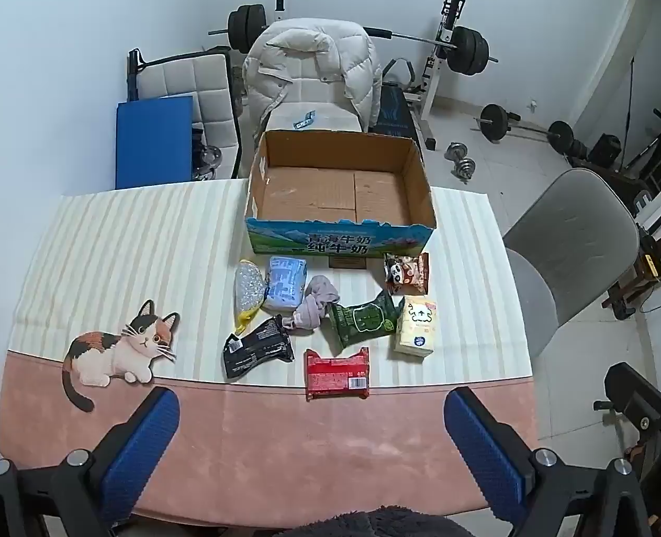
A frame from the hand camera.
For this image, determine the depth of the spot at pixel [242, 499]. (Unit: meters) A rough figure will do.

0.40

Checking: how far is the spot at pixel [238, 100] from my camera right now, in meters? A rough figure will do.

1.85

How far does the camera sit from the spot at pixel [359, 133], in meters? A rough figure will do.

0.65

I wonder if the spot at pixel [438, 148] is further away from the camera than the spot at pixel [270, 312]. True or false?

True.

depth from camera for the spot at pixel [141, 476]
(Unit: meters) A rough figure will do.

0.07

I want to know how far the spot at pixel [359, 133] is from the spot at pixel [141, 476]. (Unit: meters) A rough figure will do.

0.69

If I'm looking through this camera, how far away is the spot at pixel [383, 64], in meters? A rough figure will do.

1.88

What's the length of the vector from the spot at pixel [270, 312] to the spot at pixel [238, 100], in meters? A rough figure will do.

1.82

